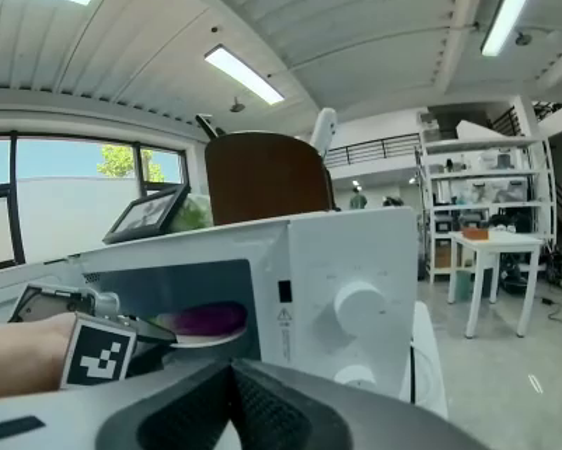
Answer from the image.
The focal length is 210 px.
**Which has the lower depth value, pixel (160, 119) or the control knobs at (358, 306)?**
It looks like the control knobs at (358, 306) is nearer.

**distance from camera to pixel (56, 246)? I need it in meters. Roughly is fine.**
Close to 1.58 m.

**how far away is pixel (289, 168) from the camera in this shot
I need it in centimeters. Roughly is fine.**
Looks like 24 cm.

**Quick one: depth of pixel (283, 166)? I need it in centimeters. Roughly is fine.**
It's roughly 24 cm from the lens.

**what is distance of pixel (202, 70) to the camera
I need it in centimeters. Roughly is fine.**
Somewhere near 202 cm.

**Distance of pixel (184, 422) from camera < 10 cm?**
yes

